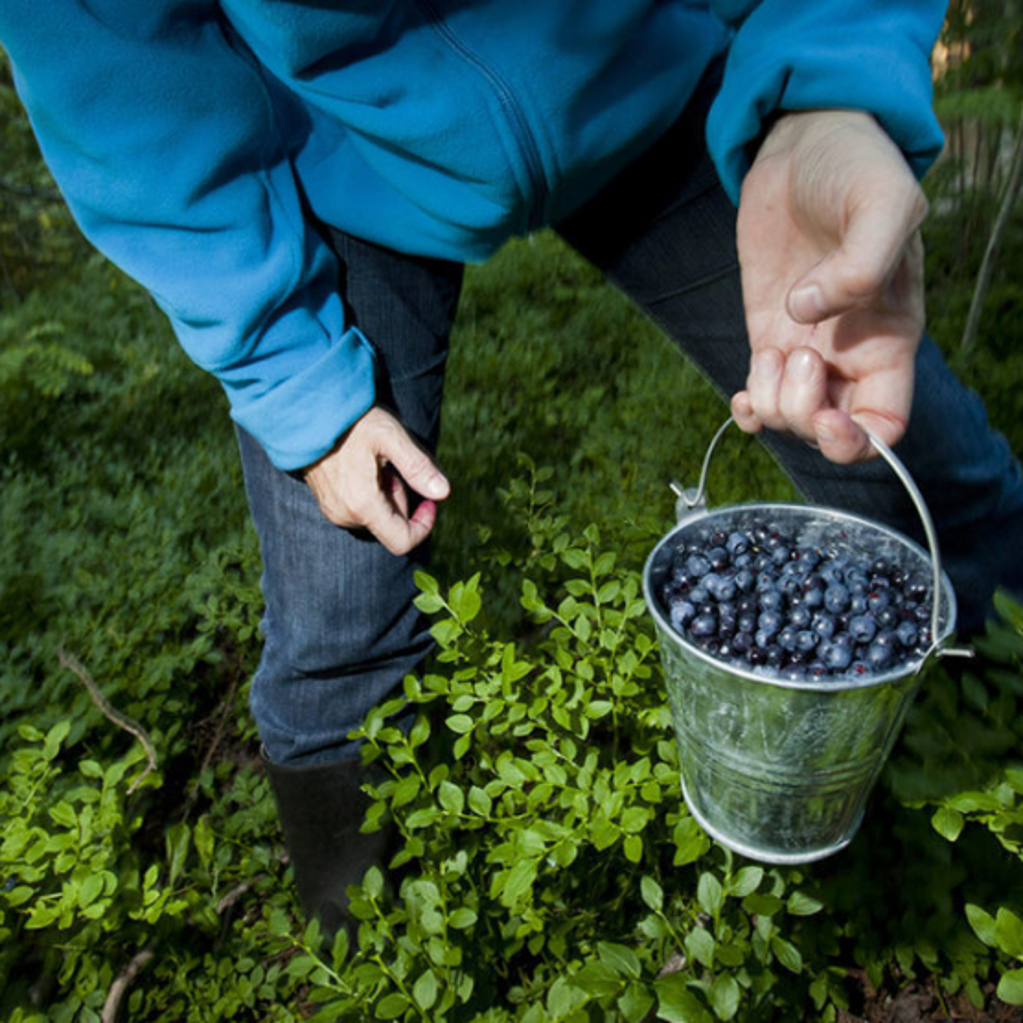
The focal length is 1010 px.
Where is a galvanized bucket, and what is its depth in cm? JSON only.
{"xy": [788, 725], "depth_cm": 54.2}
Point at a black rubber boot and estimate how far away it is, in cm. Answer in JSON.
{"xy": [326, 834], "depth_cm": 89.1}
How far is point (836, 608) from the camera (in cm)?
59.1
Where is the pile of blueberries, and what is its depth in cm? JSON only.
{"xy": [792, 602], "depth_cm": 60.2}
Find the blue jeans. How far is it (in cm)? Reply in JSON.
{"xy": [703, 317], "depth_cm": 83.5}
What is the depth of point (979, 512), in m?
0.823
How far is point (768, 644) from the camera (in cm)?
58.2
